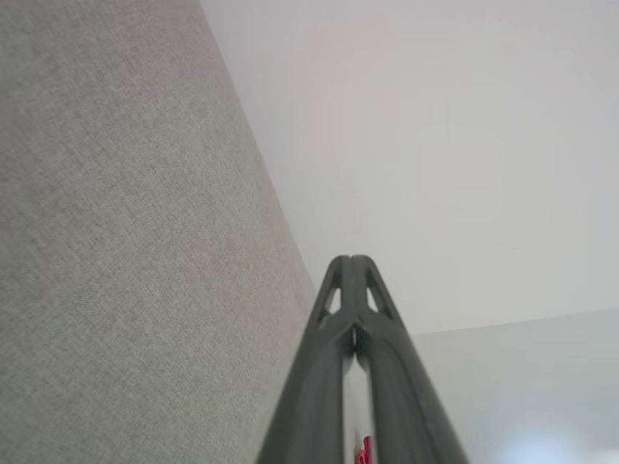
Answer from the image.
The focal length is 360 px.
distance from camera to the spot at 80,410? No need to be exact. 0.17 meters
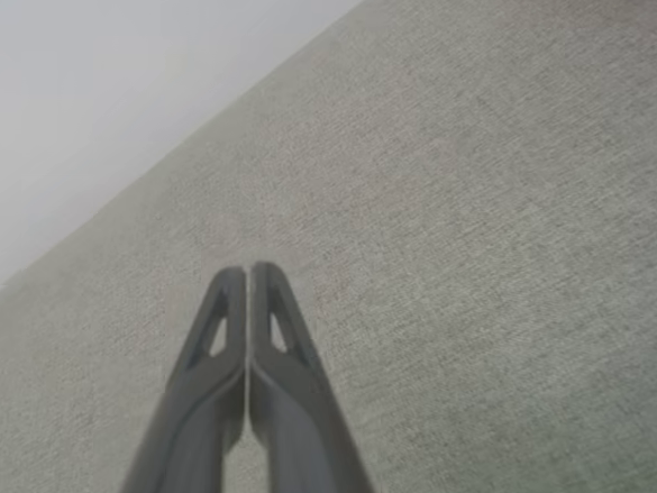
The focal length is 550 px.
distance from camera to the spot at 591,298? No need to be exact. 0.18 meters
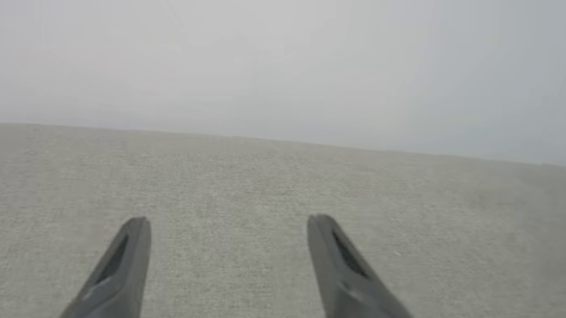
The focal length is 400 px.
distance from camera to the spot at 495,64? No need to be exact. 0.59 meters
